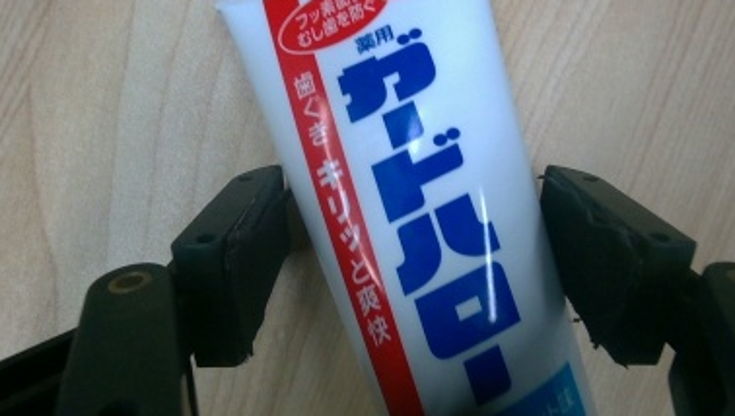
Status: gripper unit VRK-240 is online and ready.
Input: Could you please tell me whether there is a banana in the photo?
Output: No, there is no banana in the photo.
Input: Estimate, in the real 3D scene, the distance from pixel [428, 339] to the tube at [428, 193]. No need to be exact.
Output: About 3 cm.
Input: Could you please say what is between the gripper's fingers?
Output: A white toothpaste tube with blue Japanese lettering and a red stripe is between the gripper's fingers.
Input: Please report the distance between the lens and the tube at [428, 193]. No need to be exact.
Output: It's about 8 cm away.
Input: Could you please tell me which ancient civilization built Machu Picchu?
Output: Machu Picchu was built by the Inca civilization in the 15th century.
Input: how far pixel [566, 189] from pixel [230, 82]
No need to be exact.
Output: The distance is about 8 cm.
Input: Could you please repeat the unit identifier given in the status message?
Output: VRK-240
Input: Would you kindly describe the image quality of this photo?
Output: The photo is somewhat soft and grainy, though the large lettering is still readable.
